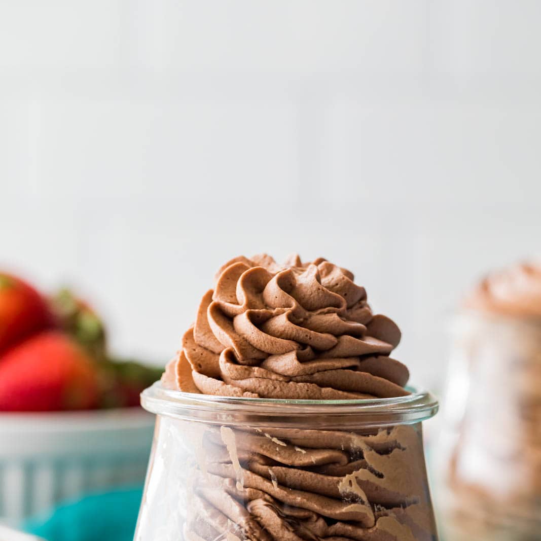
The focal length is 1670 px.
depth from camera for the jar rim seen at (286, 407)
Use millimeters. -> 349
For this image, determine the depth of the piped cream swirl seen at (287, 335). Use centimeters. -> 36.3
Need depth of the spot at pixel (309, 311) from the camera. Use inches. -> 14.6
